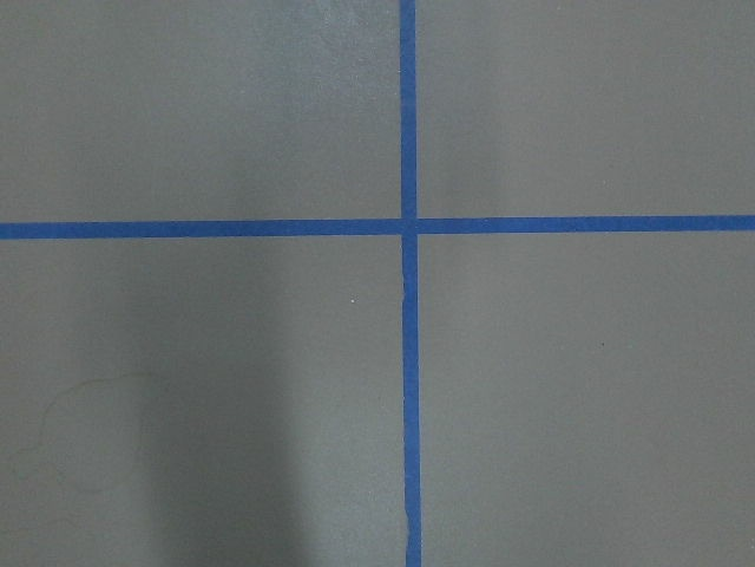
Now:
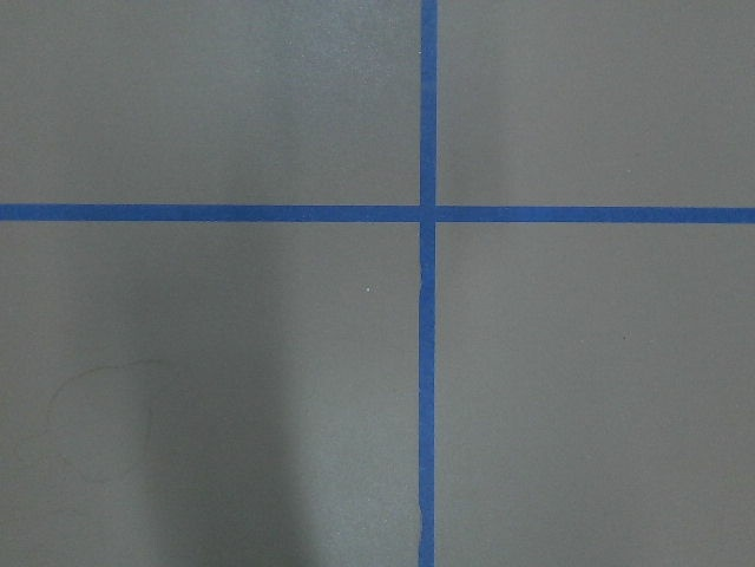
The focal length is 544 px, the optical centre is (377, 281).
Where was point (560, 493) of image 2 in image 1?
[545, 497]
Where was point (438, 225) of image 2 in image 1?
[419, 237]
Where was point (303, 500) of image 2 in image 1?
[292, 507]
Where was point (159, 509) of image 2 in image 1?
[152, 518]
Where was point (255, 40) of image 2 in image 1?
[240, 62]
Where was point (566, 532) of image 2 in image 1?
[551, 536]
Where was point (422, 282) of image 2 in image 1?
[406, 293]
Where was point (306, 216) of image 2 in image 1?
[291, 231]
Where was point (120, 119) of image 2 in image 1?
[111, 140]
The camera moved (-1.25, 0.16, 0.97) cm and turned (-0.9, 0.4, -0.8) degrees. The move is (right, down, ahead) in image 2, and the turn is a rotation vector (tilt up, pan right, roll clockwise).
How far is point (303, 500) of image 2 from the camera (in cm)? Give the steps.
Match in image 1: (292, 507)
Lens distortion: small
Corrected for the turn = (292, 507) rotated by (0.9, -0.4, 0.8) degrees = (286, 496)
Shift in x = 286 - 303 = -17 px
Pixels from centre = 286 - 377 = -91 px
Depth = (focal length × move right - pixels from centre × move ahead) / shift = (544 × (-1.25) - (-91) × 0.97) / (-17) = (-680 - (-88.27)) / (-17) = -591.73 / (-17) = 34.8 cm
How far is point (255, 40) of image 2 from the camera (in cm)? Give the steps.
Match in image 1: (240, 62)
Lens distortion: small
Corrected for the turn = (240, 62) rotated by (0.9, -0.4, 0.8) degrees = (238, 50)
Shift in x = 238 - 255 = -17 px
Pixels from centre = 238 - 377 = -139 px
Depth = (focal length × move right - pixels from centre × move ahead) / shift = (544 × (-1.25) - (-139) × 0.97) / (-17) = (-680 - (-134.83)) / (-17) = -545.17 / (-17) = 32.1 cm
